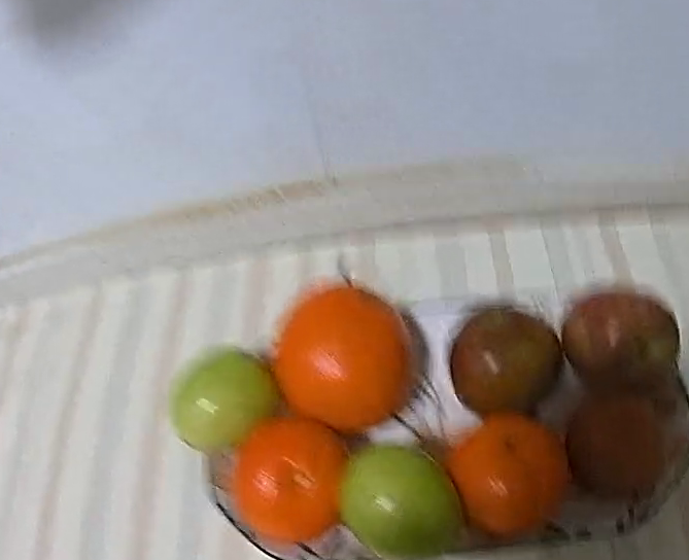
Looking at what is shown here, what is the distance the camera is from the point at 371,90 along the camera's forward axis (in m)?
0.395

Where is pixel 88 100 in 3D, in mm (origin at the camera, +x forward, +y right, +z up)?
(389, -171, 127)

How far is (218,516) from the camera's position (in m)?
0.343

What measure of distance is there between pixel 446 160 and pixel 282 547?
27.9 cm

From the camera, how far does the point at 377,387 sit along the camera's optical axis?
31.5cm

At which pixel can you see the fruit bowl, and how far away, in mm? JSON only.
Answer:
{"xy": [636, 522], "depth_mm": 268}

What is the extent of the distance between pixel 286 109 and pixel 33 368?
27.4 cm

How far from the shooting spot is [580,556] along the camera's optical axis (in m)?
0.286

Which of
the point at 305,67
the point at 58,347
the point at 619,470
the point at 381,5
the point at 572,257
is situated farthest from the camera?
the point at 58,347

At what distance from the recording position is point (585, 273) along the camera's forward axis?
16.26 inches

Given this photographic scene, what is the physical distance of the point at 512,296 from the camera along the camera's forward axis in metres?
0.410

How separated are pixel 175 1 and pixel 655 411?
13.83 inches

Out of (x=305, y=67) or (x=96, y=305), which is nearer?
(x=305, y=67)

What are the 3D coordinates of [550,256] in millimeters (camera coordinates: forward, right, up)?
(428, 143, 20)

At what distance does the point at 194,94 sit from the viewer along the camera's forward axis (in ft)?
1.287

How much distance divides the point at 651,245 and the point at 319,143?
0.245 metres

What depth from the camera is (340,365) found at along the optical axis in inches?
12.34

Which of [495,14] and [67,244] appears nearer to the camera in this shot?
[495,14]
